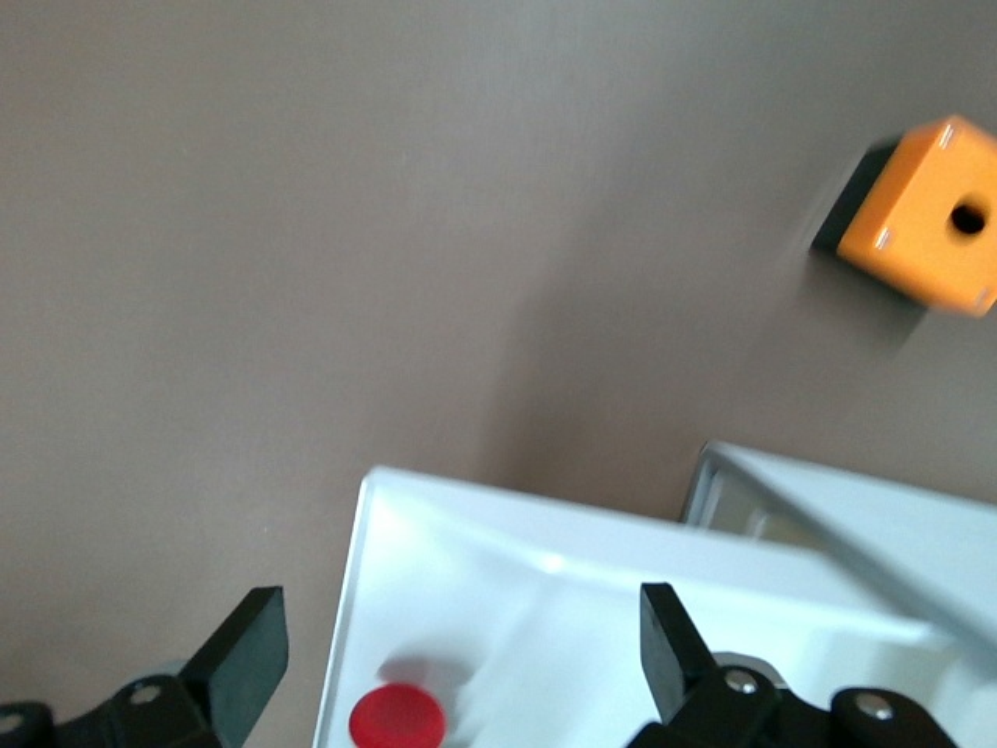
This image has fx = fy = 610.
how to center the jaws on the red cap? left or right, up or down, how much
Measure in inches. Answer in a sentence.

Shift it 1.2 inches left and 3.4 inches down.

how far to the drawer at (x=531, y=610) from the fingertips
Measure in inches. Tell me briefly.

approx 3.8 inches

Tell me the along-axis distance from the gripper's tips to the red cap. Measure in inches. Tell me briefly.

Around 2.6 inches forward.

